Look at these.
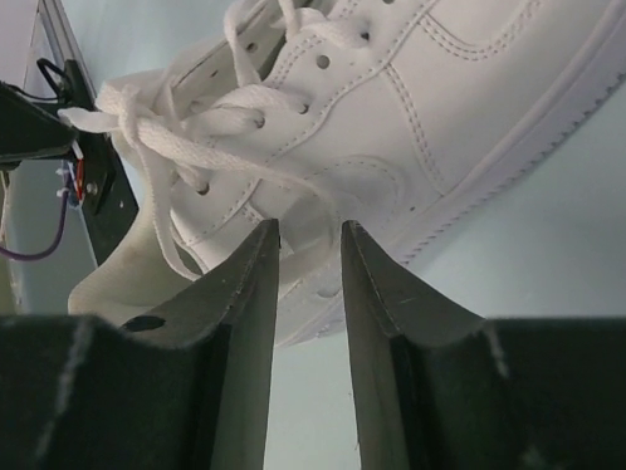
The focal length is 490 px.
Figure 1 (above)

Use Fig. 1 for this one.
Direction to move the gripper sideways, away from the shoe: left.
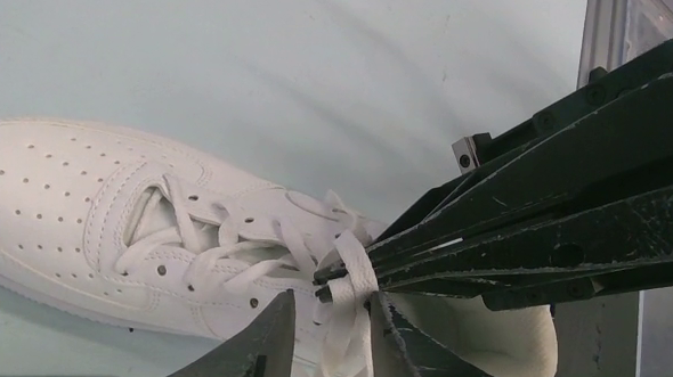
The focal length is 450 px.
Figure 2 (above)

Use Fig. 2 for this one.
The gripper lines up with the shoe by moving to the left.
